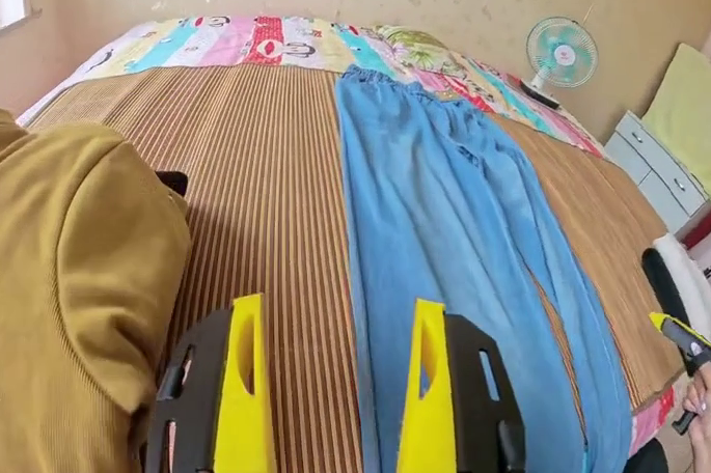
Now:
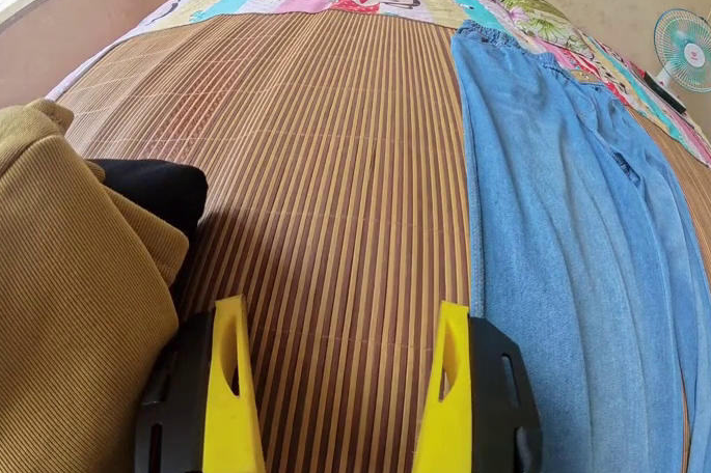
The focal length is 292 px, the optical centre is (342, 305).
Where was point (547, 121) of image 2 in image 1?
[405, 134]
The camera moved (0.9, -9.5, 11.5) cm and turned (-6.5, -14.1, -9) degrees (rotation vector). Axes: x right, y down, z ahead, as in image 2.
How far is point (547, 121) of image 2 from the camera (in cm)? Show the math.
Match in image 1: (405, 134)
Lens distortion: too large to triangulate
Depth by eye ≈ 27.9 cm
